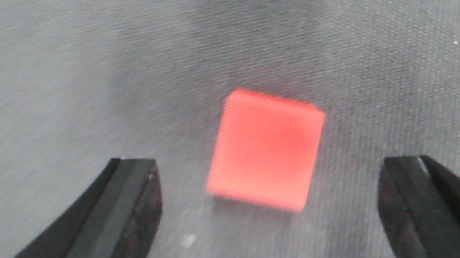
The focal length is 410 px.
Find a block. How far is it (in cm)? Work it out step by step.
Location: (269, 133)
Endpoints: (217, 139), (315, 161)
Size in pixels = sqrt((315 - 217)**2 + (161 - 139)**2) = 100 px
Physical size ~ 3.6 cm
Depth = focal length * physical size / size in pixels = 410 * 3.6 / 100 = 14.8 cm
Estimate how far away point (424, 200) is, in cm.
9.1
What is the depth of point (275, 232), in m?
0.172
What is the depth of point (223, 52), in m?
0.171
